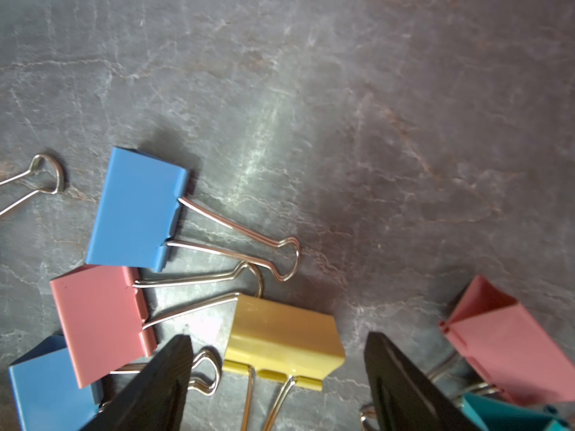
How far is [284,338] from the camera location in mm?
105

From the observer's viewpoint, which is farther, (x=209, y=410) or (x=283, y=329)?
(x=209, y=410)

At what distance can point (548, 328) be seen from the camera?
12.7 centimetres

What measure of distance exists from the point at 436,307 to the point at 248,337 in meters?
0.095

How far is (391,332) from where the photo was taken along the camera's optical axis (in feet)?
0.424

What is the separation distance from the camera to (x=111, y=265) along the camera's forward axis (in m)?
0.113

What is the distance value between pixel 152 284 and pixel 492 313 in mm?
160

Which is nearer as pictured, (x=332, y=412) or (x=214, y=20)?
(x=214, y=20)

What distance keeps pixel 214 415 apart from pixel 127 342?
0.063 metres

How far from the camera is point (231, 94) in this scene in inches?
4.64

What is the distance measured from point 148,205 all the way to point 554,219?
0.631 feet

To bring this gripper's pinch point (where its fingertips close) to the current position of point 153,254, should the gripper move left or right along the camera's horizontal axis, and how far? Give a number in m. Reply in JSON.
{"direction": "left", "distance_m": 0.063}

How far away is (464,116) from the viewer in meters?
0.117

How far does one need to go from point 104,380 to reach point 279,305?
116 mm

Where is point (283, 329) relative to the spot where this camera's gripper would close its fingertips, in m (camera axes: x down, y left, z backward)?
(-0.002, -0.002, -0.014)

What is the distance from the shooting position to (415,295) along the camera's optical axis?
0.416 ft

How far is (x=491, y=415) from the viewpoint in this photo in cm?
11.0

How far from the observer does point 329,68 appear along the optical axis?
0.115 m

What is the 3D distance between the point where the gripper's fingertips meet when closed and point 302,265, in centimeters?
4.2

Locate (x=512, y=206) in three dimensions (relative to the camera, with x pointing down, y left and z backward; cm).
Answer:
(-0.4, -10.7, -12.1)

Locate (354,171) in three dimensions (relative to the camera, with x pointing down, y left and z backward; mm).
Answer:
(-20, -33, -120)

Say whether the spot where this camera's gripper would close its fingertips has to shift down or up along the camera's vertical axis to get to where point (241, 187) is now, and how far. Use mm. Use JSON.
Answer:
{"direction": "up", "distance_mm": 63}

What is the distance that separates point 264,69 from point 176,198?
7.3cm

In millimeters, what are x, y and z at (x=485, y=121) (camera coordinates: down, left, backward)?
(-41, -91, -117)
